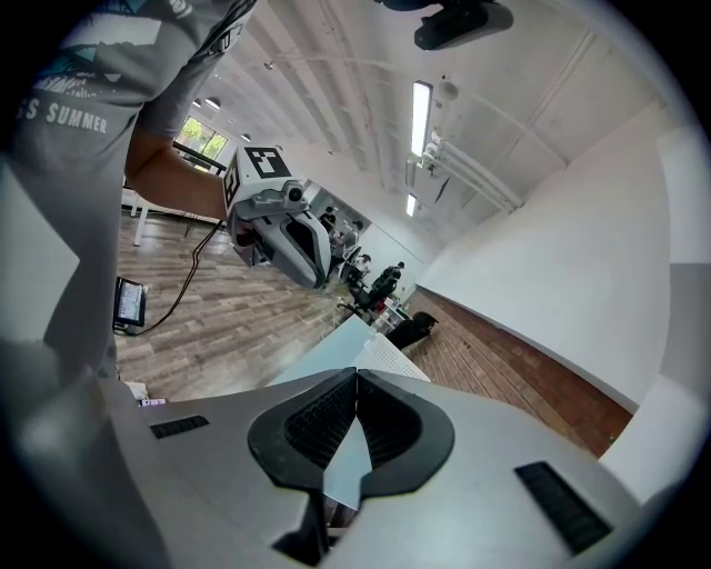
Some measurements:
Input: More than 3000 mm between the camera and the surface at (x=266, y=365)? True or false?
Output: false
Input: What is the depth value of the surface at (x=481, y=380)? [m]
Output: 0.733 m
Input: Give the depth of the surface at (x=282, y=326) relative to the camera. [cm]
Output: 183.4 cm
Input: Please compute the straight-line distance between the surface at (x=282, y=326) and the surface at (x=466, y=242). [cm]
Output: 333.4 cm
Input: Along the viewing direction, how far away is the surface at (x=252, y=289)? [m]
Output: 1.942 m
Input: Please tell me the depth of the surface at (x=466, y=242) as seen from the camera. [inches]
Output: 110.8 in
